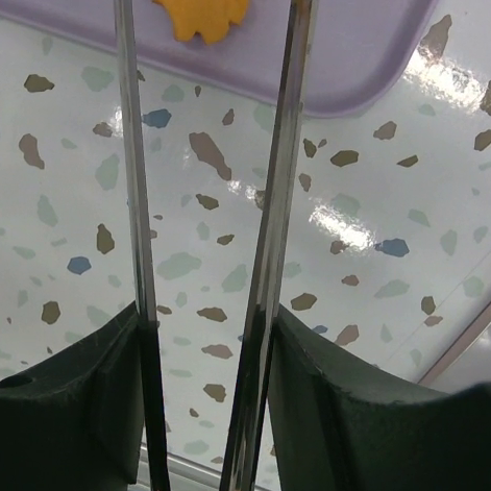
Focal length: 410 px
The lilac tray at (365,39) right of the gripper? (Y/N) Y
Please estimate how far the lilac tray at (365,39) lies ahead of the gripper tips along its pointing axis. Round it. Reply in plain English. About 0.11 metres, forward only.
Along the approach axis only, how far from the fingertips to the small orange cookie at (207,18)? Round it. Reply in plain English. 0.11 metres in the pointing direction.
